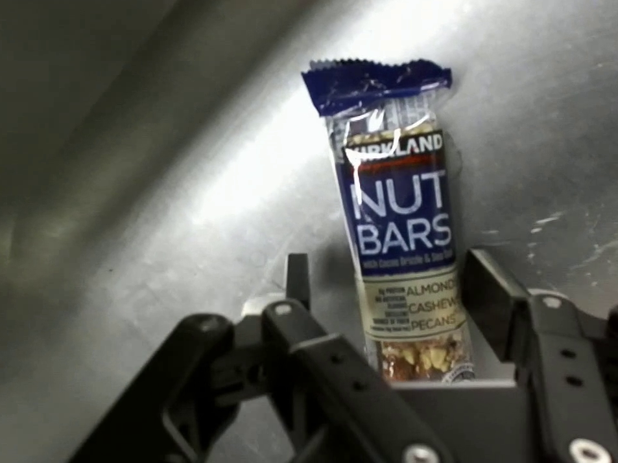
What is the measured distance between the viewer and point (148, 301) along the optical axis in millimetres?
198

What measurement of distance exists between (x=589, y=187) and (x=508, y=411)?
0.104 metres

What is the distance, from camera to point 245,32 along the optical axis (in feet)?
0.540

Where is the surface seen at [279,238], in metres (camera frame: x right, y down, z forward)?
(-0.011, 0.003, 0.184)

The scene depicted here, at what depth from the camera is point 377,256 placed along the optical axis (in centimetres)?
16.2

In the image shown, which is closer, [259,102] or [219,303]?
[259,102]

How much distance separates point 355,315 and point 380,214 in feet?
0.159

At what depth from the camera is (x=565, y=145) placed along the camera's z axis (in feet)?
0.520

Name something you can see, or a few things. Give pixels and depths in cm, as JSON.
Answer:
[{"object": "chocolate bar", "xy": [401, 219], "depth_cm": 15.6}]

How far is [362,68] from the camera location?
0.511 feet

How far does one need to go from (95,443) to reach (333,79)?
123 mm

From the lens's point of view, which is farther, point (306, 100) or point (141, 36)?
point (306, 100)

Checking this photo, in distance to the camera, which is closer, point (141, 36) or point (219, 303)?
point (141, 36)

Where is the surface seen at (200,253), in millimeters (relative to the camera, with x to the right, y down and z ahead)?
(-44, 9, 191)

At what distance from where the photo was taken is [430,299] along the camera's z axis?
16.2 centimetres

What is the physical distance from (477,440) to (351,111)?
109 mm

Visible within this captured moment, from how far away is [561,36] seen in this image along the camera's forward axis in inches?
5.96

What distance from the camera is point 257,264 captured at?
188 millimetres
